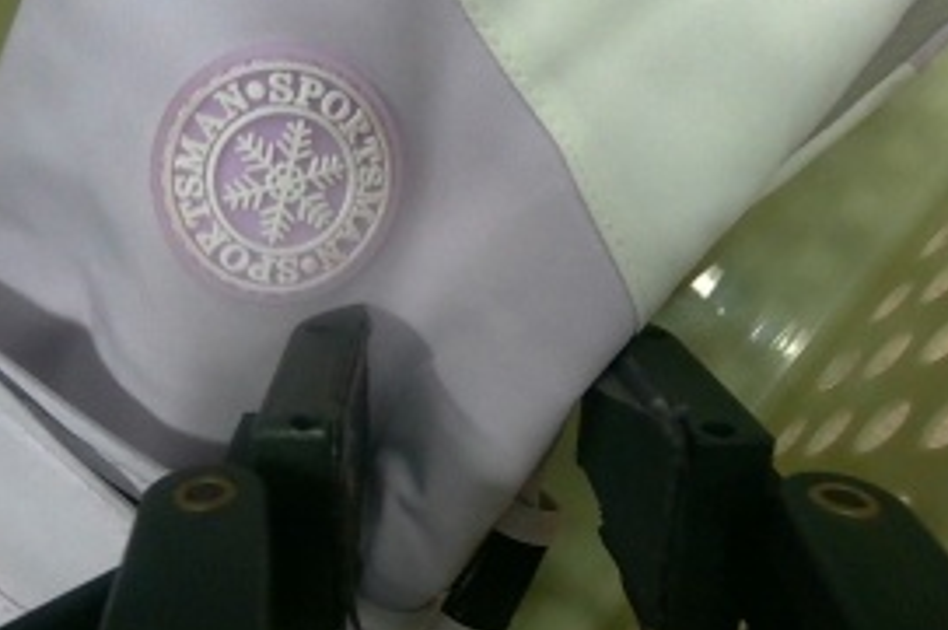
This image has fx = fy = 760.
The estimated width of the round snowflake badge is 2.7 centimeters.
